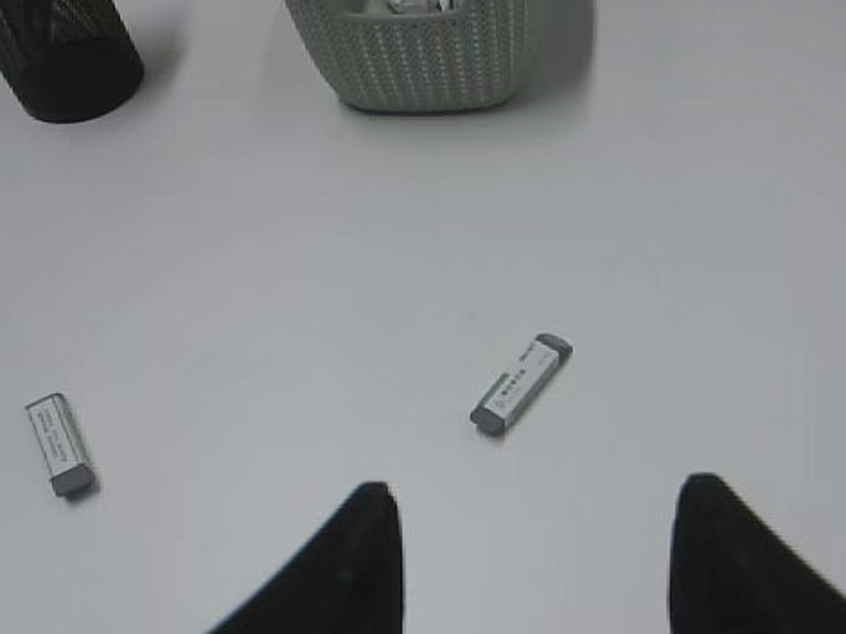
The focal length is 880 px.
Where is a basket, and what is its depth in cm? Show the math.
Position in the image: (458, 60)
Edge pixels: (302, 39), (537, 39)
Size in the image = 537 - 302 = 235 px
Real size ≈ 13.2 cm
Depth = focal length · real size / size in the image = 880 · 13.2 / 235 = 49.4 cm
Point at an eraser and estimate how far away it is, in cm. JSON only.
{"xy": [518, 387], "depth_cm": 40.6}
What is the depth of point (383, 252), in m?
0.472
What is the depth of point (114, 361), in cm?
43.7
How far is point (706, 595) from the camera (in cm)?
10.1
